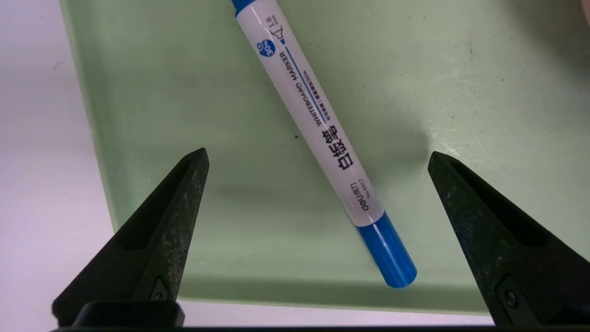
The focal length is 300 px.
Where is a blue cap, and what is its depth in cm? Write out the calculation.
Pixel: (384, 243)
Edge pixels: (374, 260), (403, 245)
Span in the image = √((403 - 374)² + (260 - 245)²) = 33 px
Physical span ≈ 1.5 cm
Distance = focal length · physical span / span in the image = 300 · 1.5 / 33 = 13.6 cm
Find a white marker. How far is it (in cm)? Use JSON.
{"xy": [259, 14], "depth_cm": 10.6}
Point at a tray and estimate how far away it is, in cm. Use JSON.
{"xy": [453, 76], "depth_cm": 12.3}
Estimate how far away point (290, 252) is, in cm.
15.7
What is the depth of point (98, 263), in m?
0.069
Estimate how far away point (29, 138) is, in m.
0.147
